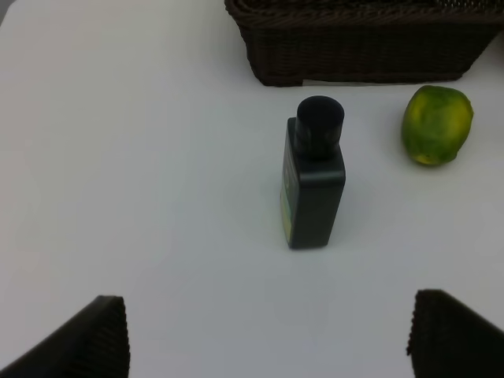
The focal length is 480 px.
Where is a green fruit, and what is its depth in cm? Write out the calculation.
Pixel: (438, 114)
Endpoints: (428, 164), (444, 88)
Size in pixels = √((444 − 428)² + (164 − 88)²) = 78 px
Actual size ≈ 7.5 cm
Depth = focal length × actual size ÷ size in pixels = 480 × 7.5 ÷ 78 = 46.2 cm
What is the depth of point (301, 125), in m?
0.322
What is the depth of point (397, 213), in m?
0.436
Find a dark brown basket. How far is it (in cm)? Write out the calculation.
Pixel: (359, 41)
Endpoints: (246, 43), (488, 43)
Size in pixels = 488 − 246 = 242 px
Actual size ≈ 24.2 cm
Depth = focal length × actual size ÷ size in pixels = 480 × 24.2 ÷ 242 = 48.0 cm
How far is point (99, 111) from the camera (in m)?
0.506
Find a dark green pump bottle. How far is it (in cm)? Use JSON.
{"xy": [313, 167], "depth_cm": 33.5}
